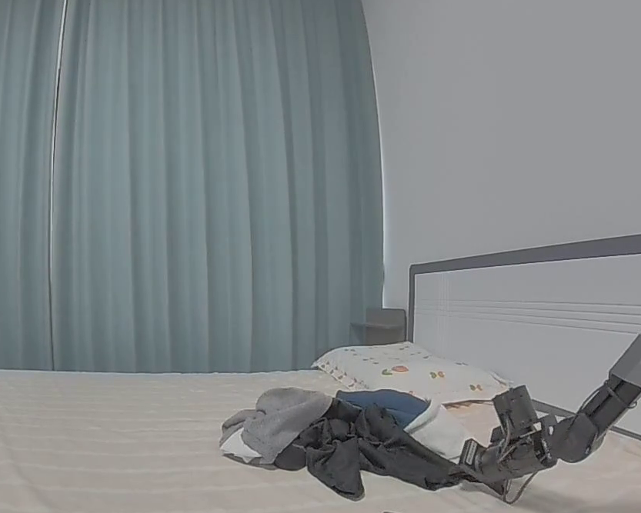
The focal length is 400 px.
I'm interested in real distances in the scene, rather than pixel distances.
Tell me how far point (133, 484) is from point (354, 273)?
170.8 cm

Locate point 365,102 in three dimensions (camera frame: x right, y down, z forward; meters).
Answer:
(0.270, -0.841, 2.242)

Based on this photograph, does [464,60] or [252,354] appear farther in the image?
[252,354]

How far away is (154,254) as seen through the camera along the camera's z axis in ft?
5.847

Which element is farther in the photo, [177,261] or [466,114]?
[177,261]

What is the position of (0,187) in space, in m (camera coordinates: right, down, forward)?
(-1.533, -0.417, 1.558)

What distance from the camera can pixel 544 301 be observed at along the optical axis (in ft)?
3.659

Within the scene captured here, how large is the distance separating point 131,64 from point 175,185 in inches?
27.93

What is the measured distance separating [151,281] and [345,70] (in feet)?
5.100

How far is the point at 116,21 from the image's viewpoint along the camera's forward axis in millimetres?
1844

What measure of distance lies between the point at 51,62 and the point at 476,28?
195.5cm

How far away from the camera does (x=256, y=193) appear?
78.01 inches

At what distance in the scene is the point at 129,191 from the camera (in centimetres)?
177.4

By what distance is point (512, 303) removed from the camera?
4.059 ft

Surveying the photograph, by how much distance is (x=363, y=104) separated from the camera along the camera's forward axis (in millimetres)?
2237

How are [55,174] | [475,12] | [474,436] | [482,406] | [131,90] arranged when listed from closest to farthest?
[474,436]
[482,406]
[475,12]
[55,174]
[131,90]

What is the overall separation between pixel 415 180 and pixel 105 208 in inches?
57.13

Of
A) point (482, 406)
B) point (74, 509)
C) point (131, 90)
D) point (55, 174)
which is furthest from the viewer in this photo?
point (131, 90)

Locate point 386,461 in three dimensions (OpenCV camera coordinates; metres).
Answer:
(0.136, 0.356, 0.675)

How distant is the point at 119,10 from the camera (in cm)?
185.7

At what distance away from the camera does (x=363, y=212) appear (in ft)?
7.138

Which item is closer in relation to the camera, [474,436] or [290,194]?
[474,436]

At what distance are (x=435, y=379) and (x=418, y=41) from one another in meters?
1.470
